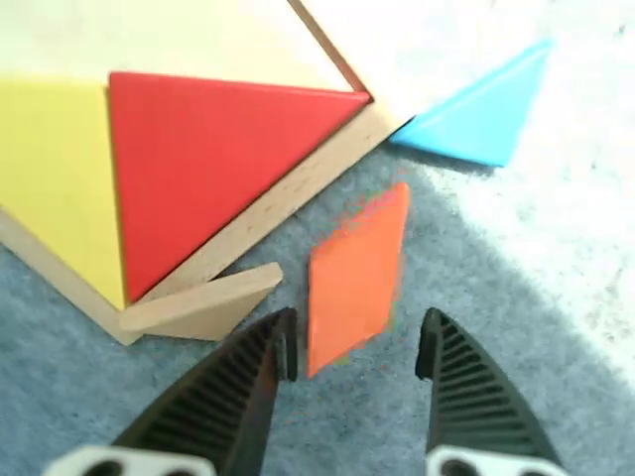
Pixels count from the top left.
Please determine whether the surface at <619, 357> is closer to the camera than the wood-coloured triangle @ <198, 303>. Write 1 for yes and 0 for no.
0
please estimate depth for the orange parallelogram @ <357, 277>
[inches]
approximately 5.4 inches
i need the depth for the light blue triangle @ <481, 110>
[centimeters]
approximately 12.2 centimeters
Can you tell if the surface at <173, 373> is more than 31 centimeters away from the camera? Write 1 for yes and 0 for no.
0
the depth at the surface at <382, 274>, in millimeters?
approximately 138 millimeters
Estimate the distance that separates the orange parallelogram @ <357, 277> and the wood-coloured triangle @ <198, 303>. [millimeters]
approximately 50 millimeters
